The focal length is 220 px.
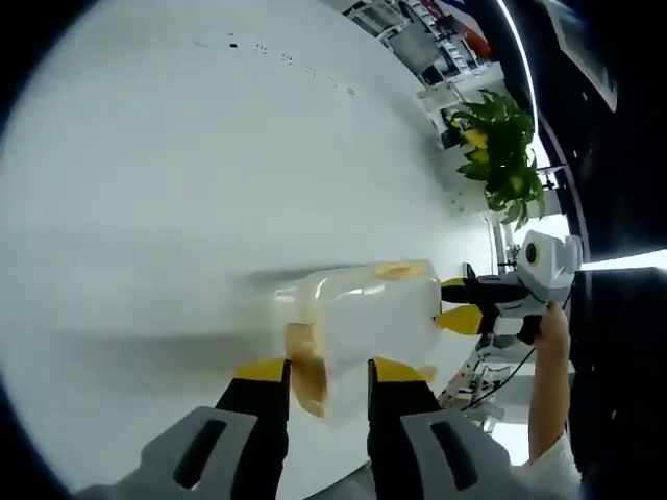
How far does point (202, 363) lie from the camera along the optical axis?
13.0cm

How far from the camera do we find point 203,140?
146 millimetres

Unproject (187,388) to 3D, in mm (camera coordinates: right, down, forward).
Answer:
(-107, 97, 117)

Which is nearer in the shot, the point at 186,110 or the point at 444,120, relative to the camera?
the point at 186,110

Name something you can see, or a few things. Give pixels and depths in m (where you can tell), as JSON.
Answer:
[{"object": "container", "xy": [359, 313]}, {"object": "leafy green plant", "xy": [498, 157], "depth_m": 0.354}, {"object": "broad white table", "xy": [208, 157], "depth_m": 0.149}]

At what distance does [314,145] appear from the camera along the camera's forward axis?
22.7 cm

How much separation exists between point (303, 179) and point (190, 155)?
0.114 m

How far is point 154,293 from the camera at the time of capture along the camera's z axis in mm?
115

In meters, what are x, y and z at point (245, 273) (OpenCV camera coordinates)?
(-0.067, 0.012, 0.165)

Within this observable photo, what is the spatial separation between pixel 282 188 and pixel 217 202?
6.5 cm

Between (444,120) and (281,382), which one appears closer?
(281,382)

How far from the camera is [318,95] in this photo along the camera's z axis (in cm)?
24.3

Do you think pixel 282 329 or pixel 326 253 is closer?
pixel 282 329

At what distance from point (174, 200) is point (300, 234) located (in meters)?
0.117

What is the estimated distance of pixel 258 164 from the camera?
18.0 cm

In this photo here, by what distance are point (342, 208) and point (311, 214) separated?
4.6 cm

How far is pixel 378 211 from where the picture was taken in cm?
29.1

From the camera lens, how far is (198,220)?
0.143 metres
